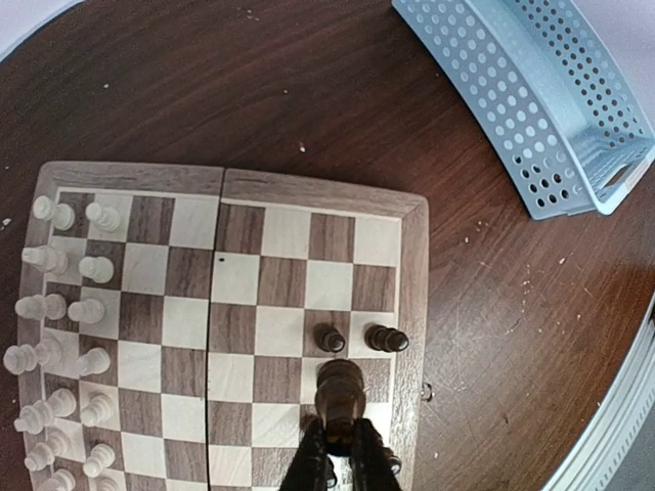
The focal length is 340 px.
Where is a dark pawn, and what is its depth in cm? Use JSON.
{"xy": [331, 342], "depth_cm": 20.4}
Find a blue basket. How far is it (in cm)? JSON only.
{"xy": [544, 89], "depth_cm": 32.6}
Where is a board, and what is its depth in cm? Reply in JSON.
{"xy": [232, 260], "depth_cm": 20.4}
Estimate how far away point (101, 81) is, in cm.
21.8
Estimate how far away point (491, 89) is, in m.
0.25
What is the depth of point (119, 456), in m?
0.17
